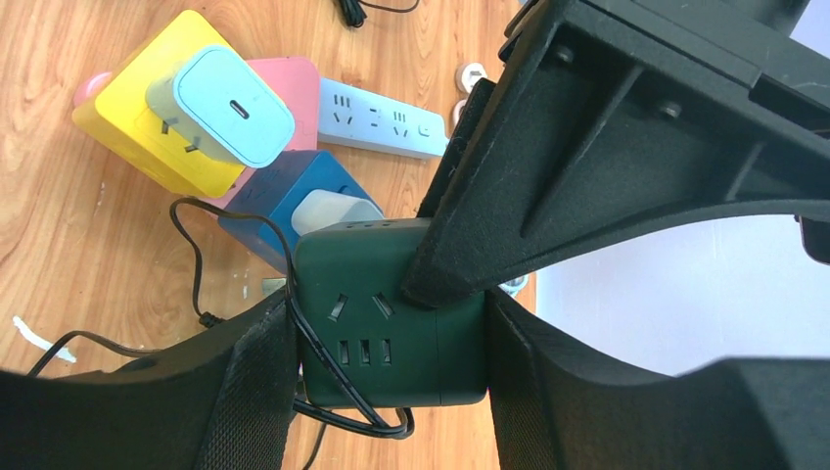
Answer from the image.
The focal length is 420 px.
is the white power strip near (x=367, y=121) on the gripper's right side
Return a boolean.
False
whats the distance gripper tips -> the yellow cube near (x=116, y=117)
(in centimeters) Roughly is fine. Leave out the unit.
12
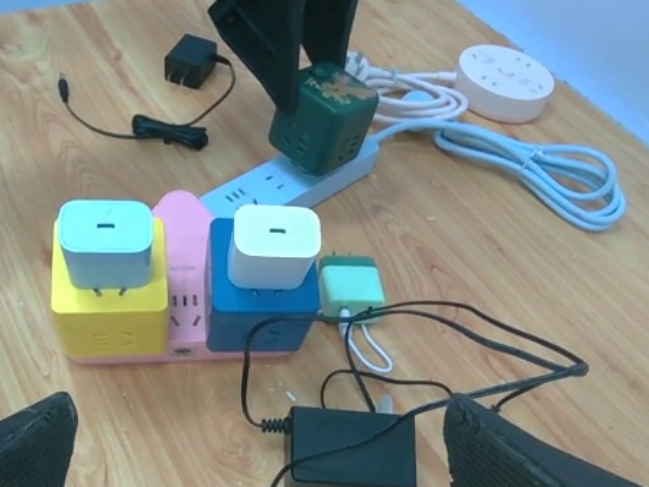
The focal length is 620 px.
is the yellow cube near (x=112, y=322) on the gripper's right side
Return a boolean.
False
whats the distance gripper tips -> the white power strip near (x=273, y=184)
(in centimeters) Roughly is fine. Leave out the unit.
36
